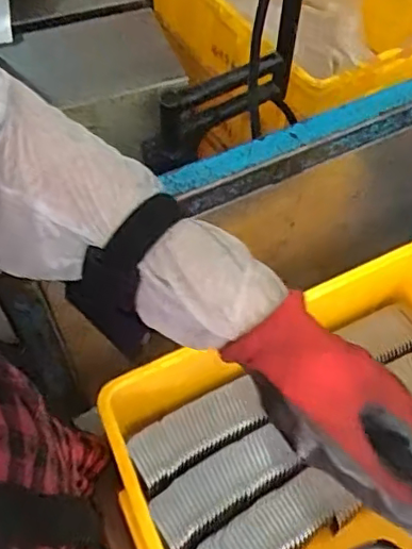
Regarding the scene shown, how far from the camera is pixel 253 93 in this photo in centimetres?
86.1

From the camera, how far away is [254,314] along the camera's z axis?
325 mm

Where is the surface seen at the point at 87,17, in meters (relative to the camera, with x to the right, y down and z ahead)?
(-0.169, -0.366, 0.852)

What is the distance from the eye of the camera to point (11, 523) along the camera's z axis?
39.9 centimetres

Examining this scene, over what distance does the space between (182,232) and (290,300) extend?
0.069m

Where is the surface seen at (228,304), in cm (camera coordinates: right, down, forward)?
(1.2, 1.5, 32.7)

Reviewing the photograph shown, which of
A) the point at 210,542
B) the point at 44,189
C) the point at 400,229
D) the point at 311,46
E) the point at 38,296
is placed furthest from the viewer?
the point at 311,46

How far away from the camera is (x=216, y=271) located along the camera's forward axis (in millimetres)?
332

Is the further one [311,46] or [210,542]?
[311,46]

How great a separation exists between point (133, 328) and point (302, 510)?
0.510 meters

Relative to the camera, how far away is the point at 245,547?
786 millimetres

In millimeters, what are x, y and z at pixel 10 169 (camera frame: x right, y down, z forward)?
(-105, -58, 338)

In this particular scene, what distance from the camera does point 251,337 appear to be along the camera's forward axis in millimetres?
324

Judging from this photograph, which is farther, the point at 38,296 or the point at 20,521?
the point at 38,296

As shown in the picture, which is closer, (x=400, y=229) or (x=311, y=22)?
(x=400, y=229)

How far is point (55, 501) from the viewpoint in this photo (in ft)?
1.519

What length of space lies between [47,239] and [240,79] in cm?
57.3

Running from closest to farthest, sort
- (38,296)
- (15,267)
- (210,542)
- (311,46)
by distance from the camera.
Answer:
(15,267)
(38,296)
(210,542)
(311,46)

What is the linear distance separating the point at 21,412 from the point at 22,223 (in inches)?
6.17

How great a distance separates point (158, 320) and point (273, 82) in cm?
62.4

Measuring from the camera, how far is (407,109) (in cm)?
69.9

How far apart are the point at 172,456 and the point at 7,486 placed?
465mm

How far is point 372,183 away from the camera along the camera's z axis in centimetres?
80.5
